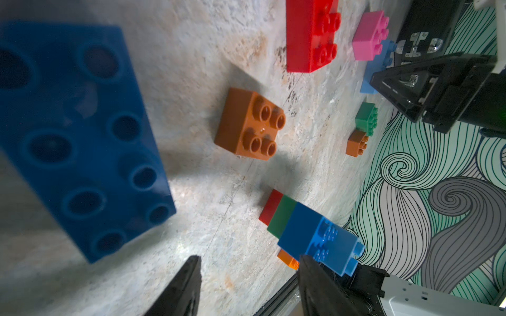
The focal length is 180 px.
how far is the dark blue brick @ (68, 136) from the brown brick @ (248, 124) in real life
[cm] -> 6.8 centimeters
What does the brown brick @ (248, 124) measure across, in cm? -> 3.6 centimeters
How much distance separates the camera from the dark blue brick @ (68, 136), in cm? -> 4.4 centimeters
